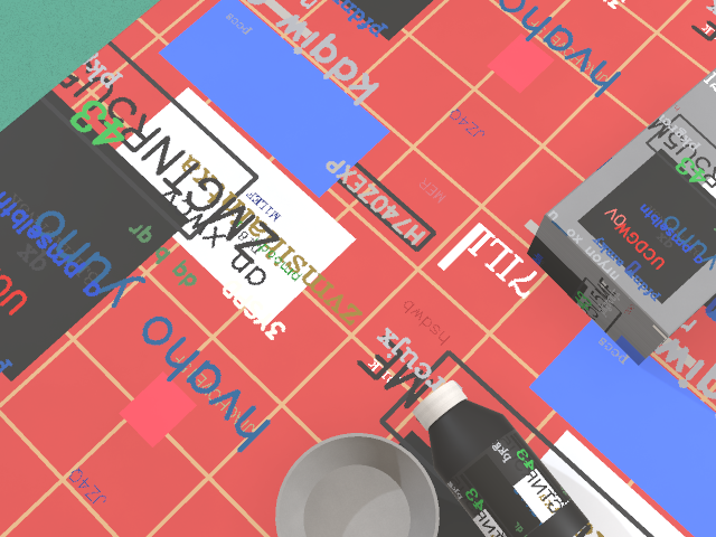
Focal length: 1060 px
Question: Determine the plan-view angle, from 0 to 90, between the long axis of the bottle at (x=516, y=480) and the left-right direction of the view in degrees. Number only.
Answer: 53

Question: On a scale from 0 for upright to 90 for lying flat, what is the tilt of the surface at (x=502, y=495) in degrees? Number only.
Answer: 71

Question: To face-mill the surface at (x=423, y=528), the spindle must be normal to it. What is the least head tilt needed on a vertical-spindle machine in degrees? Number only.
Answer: 55

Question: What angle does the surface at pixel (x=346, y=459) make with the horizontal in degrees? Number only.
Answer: 51

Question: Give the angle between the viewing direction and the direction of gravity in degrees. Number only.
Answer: 20

